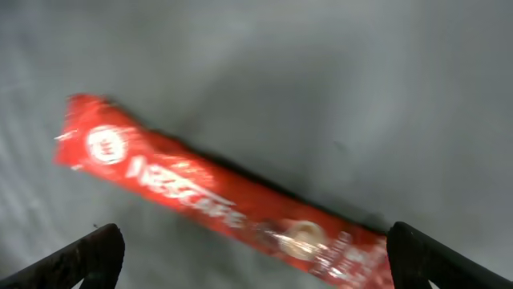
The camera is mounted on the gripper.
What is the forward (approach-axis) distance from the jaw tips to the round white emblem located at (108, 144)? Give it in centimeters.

1.9 cm

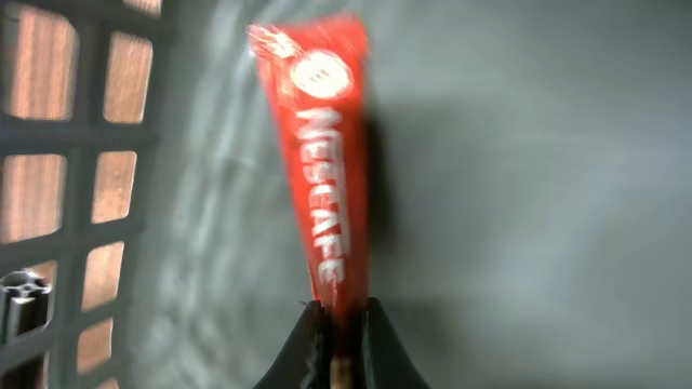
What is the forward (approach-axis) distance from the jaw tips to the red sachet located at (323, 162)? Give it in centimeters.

2.0 cm

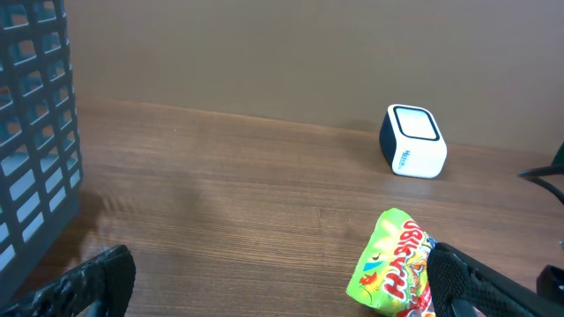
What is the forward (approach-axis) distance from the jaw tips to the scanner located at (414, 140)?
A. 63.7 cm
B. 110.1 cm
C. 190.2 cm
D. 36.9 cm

D.

